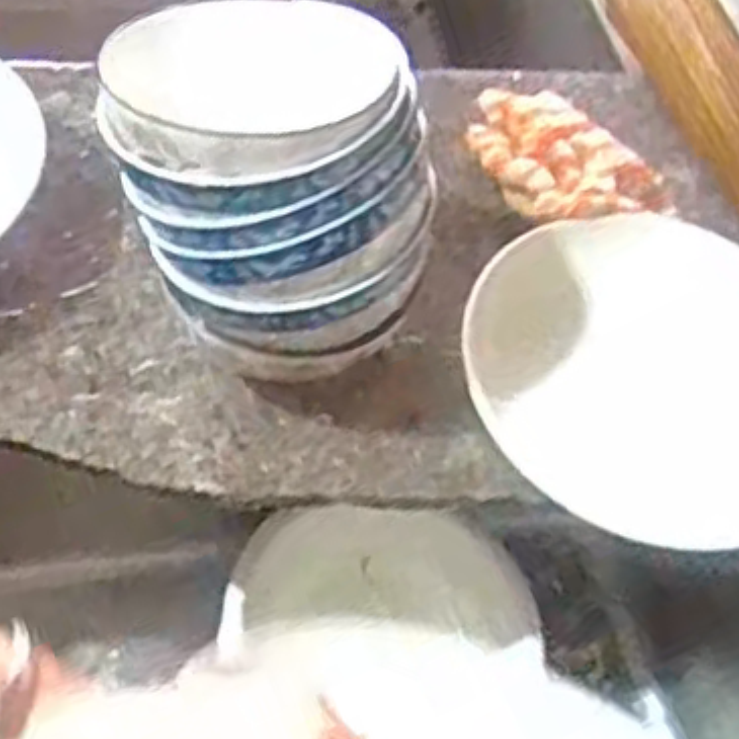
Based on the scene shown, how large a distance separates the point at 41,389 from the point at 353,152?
19.1 cm

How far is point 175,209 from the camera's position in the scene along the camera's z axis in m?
0.449

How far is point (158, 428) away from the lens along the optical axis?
55.0 centimetres

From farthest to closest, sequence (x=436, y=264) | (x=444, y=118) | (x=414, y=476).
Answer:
(x=444, y=118), (x=436, y=264), (x=414, y=476)

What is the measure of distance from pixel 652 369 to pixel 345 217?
20.1cm

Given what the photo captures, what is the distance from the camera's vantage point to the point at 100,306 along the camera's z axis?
578 mm

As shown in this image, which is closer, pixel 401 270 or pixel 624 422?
pixel 401 270

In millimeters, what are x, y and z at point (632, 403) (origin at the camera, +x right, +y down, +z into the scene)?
(119, 15, 583)

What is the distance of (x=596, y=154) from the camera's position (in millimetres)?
651

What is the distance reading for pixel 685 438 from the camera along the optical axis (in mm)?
574

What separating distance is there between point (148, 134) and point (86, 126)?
21.8 cm

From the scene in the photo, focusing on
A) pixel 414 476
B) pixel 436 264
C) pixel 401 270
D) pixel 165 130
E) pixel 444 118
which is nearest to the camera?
pixel 165 130

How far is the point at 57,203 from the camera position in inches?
23.78

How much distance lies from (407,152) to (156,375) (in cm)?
16.9

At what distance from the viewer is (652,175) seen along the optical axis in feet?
2.205

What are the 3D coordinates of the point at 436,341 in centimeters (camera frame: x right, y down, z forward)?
(3.1, -1.4, 59.7)

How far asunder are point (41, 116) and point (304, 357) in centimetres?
22.4

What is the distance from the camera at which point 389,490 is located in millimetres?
551

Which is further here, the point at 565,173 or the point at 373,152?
the point at 565,173

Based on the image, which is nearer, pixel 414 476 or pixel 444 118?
pixel 414 476

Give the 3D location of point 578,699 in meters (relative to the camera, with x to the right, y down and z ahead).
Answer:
(0.066, 0.105, 0.417)

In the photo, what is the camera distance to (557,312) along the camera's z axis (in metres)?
0.596

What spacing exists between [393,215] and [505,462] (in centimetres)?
13.9
